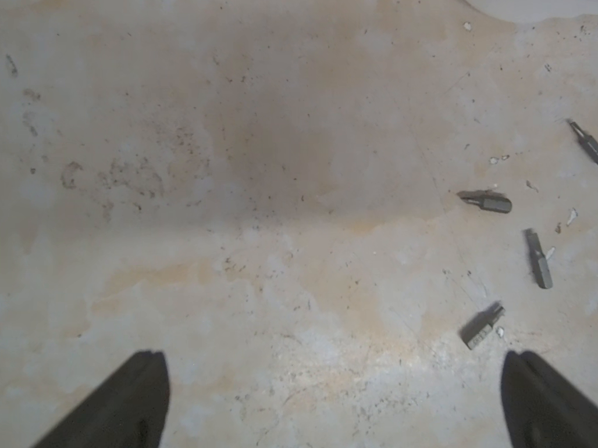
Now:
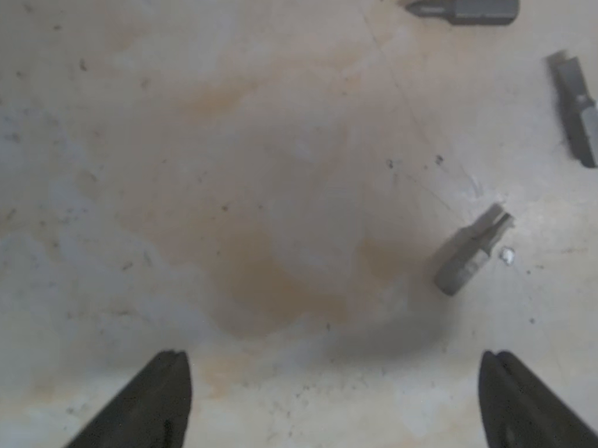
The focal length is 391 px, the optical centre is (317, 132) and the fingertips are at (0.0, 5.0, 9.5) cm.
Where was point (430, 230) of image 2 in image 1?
[461, 311]
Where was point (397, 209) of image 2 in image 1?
[445, 296]
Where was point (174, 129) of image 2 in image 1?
[339, 237]
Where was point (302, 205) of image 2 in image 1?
[397, 287]
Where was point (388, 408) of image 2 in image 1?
[427, 421]
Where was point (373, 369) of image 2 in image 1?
[421, 393]
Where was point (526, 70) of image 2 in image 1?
[513, 235]
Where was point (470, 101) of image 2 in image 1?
[486, 246]
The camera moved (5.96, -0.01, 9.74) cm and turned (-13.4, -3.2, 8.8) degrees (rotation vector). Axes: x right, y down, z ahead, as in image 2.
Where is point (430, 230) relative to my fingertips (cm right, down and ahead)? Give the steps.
In image 1: (461, 311)
Lens distortion: small
Without the rotation = (461, 311) rotated by (13.4, 3.2, -8.8) degrees = (493, 189)
Parallax in x = 493 - 430 = 63 px
Pixels from centre = 493 - 317 = 176 px
Depth = (focal length · move right - pixels from centre · move ahead) / parallax = (391 · 5.96 - 176 · 9.74) / 63 = (2330.36 - 1714.24) / 63 = 616.12 / 63 = 9.8 cm
Right of the camera ≈ 2.8 cm
Down from the camera ≈ 2.3 cm
From the fingertips = (right, down, depth) - fingertips = (2.8, 2.3, 9.8) - (0.0, 5.0, 9.5) = (2.8, -2.7, 0.3) cm
Between the fingers? no
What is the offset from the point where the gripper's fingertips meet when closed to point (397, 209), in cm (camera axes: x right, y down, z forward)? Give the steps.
In image 1: (445, 296)
Lens distortion: small
Without the rotation = (445, 296) rotated by (13.4, 3.2, -8.8) degrees = (477, 177)
Parallax in x = 477 - 397 = 80 px
Pixels from centre = 477 - 317 = 160 px
Depth = (focal length · move right - pixels from centre · move ahead) / parallax = (391 · 5.96 - 160 · 9.74) / 80 = (2330.36 - 1558.4) / 80 = 771.96 / 80 = 9.6 cm
Right of the camera = (x - centre x) · depth / focal length = (397 - 317) · 9.6 / 391 = 2.0 cm
Down from the camera = (y - centre y) · depth / focal length = (209 - 132) · 9.6 / 391 = 1.9 cm
From the fingertips = (right, down, depth) - fingertips = (2.0, 1.9, 9.6) - (0.0, 5.0, 9.5) = (2.0, -3.1, 0.1) cm
Between the fingers? no
